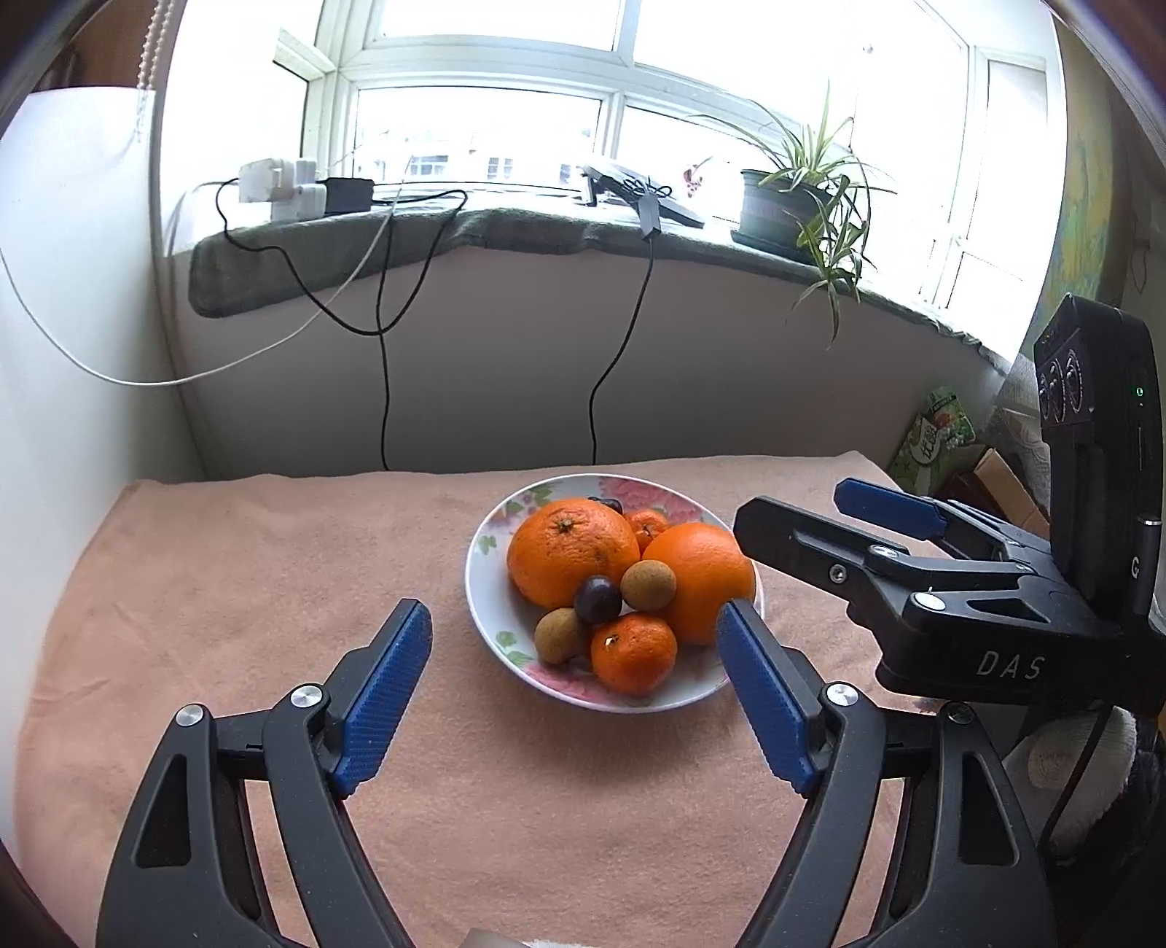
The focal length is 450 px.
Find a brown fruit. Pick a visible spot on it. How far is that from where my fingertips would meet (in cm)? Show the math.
Where the fingertips would meet: pixel (573, 601), depth ≈ 13.1 cm
Brown fruit: pixel (649, 584), depth ≈ 20.2 cm
Ahead = object depth − fingertip depth = 20.2 − 13.1 = 7.1 cm
Right of the fingertips ≈ 3.5 cm
Down from the fingertips ≈ 1.2 cm
Straight-line distance = √(ahead² + right² + down²) = √(7.1² + 3.5² + 1.2²) = 8.0 cm
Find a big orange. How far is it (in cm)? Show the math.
Location: (568, 541)
Opposite edges: (510, 576), (628, 524)
Apparent span = √((628 − 510)² + (576 − 524)²) = 129 px
Physical span ≈ 7.1 cm
Depth = focal length × physical span / apparent span = 450 × 7.1 / 129 = 24.8 cm
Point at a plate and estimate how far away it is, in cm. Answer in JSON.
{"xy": [503, 617], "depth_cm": 23.1}
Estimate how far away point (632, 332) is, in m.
0.463
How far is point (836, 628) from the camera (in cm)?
26.9
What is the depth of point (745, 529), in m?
0.126
